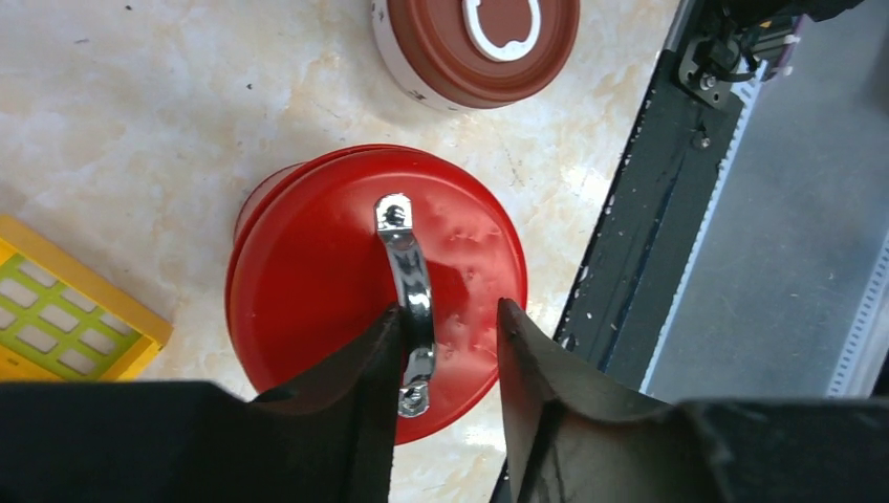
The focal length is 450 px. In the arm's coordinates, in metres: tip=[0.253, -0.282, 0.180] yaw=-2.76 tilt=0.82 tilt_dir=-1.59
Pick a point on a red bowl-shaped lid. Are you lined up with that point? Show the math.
Red bowl-shaped lid: at (312, 287)
Going straight down, the gripper lands at: (444, 305)
Gap right in the image ≈ -0.043 m
Gap up in the image ≈ 0.010 m
Image right, in the arm's axes = (cos(yaw), sin(yaw)) = (cos(-2.76), sin(-2.76)) = (-0.928, -0.372)
Image up, in the arm's axes = (-sin(yaw), cos(yaw)) = (0.372, -0.928)
Move = gap right * image right + gap up * image up = -0.043 * (-0.928, -0.372) + 0.010 * (0.372, -0.928) = (0.044, 0.007) m
Target = tip + move = (0.253, -0.282) + (0.044, 0.007) = (0.297, -0.275) m
Distance to move = sqrt(0.044^2 + 0.007^2) = 0.045 m
Lined up (within 0.02 m)? 0.045 >= 0.02, so no
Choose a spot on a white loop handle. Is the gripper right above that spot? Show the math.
White loop handle: at (514, 51)
Going straight down, the gripper lands at: (444, 305)
Gap right in the image ≈ 0.080 m
Gap up in the image ≈ 0.118 m
Image right, in the arm's axes = (cos(yaw), sin(yaw)) = (cos(-2.76), sin(-2.76)) = (-0.928, -0.372)
Image up, in the arm's axes = (-sin(yaw), cos(yaw)) = (0.372, -0.928)
Move = gap right * image right + gap up * image up = 0.080 * (-0.928, -0.372) + 0.118 * (0.372, -0.928) = (-0.030, -0.139) m
Target = tip + move = (0.253, -0.282) + (-0.030, -0.139) = (0.223, -0.421) m
Distance to move = sqrt((-0.030)^2 + (-0.139)^2) = 0.142 m
Lined up (within 0.02 m)? 0.142 >= 0.02, so no
